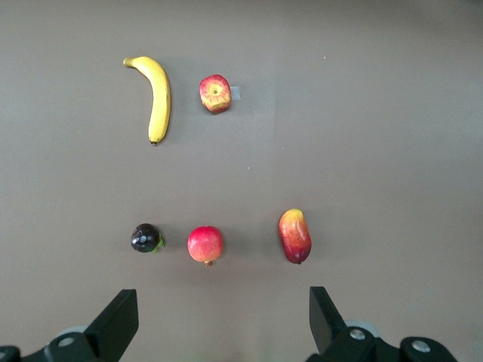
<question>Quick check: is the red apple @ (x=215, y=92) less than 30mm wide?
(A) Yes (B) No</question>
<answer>B</answer>
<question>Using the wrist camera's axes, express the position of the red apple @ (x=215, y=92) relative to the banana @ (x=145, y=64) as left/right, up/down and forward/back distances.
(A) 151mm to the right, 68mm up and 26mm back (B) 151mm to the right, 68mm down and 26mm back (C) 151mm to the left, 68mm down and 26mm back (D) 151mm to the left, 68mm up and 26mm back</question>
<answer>B</answer>
